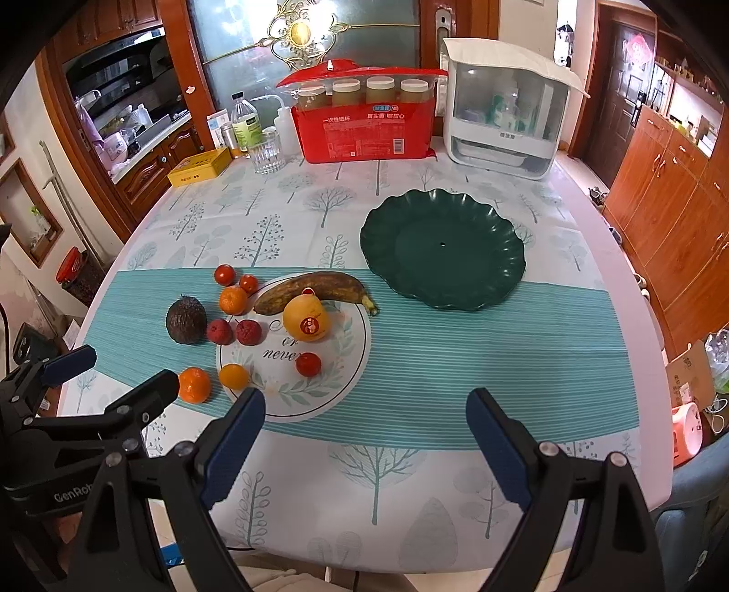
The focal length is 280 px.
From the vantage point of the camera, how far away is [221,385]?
1.004 feet

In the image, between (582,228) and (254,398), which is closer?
(254,398)

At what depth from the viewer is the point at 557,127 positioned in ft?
1.23

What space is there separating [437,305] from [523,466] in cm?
25.9

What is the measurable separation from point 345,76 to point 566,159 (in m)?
2.95

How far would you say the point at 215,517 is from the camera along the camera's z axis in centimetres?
21.7

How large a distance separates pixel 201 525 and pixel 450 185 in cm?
58.0

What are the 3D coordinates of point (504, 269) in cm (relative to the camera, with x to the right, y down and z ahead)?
(19.2, -6.0, 34.9)

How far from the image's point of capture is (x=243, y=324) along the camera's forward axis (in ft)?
1.05

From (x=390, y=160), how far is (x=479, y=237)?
0.992 feet

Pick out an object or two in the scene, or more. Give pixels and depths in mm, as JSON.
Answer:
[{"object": "tangerine", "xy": [195, 385], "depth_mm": 275}, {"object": "dark avocado", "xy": [185, 318], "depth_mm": 303}, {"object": "white printed plate", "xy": [337, 387], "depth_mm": 300}, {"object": "empty dark green plate", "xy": [442, 248], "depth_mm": 389}, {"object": "brown banana", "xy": [318, 288], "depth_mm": 339}]

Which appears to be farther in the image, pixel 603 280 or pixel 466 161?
pixel 466 161

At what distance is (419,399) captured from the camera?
0.940 ft

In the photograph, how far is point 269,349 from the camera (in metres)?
0.33

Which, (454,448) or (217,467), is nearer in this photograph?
(217,467)

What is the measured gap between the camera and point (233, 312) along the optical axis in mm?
343

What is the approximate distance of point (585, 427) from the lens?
0.786ft

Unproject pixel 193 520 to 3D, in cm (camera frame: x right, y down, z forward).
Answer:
(-4.3, 5.2, 4.5)
